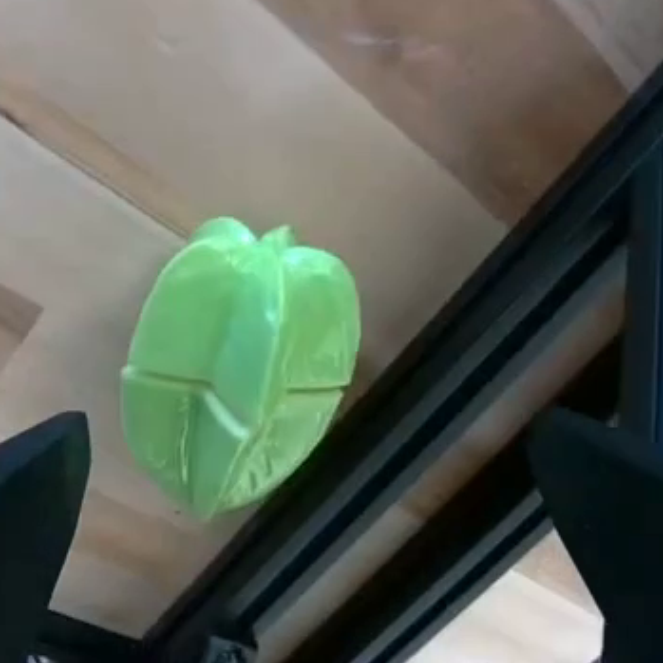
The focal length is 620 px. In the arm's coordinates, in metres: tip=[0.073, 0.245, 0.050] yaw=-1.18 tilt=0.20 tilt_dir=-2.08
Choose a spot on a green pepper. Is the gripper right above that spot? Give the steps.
Green pepper: pixel (246, 369)
Going straight down, the gripper lands at: (293, 367)
Gap right in the image ≈ -0.009 m
Gap up in the image ≈ 0.001 m
Image right, in the arm's axes = (cos(yaw), sin(yaw)) = (cos(-1.18), sin(-1.18)) = (0.381, -0.925)
Image up, in the arm's axes = (-sin(yaw), cos(yaw)) = (0.925, 0.381)
Move = gap right × image right + gap up × image up = -0.009 × (0.381, -0.925) + 0.001 × (0.925, 0.381) = (-0.003, 0.009) m
Target = tip + move = (0.073, 0.245) + (-0.003, 0.009) = (0.070, 0.254) m
Distance to move = √((-0.003)² + 0.009²) = 0.009 m
Lined up (within 0.02 m)? 0.009 < 0.02, so yes
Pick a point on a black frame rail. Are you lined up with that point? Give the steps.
Black frame rail: pixel (496, 369)
Going straight down, the gripper lands at: (293, 367)
Gap right in the image ≈ 0.060 m
Gap up in the image ≈ -0.019 m
Image right, in the arm's axes = (cos(yaw), sin(yaw)) = (cos(-1.18), sin(-1.18)) = (0.381, -0.925)
Image up, in the arm's axes = (-sin(yaw), cos(yaw)) = (0.925, 0.381)
Move = gap right × image right + gap up × image up = 0.060 × (0.381, -0.925) + (-0.019) × (0.925, 0.381) = (0.005, -0.063) m
Target = tip + move = (0.073, 0.245) + (0.005, -0.063) = (0.078, 0.182) m
Distance to move = √(0.005² + (-0.063)²) = 0.063 m
Lined up (within 0.02 m)? 0.063 ≥ 0.02, so no
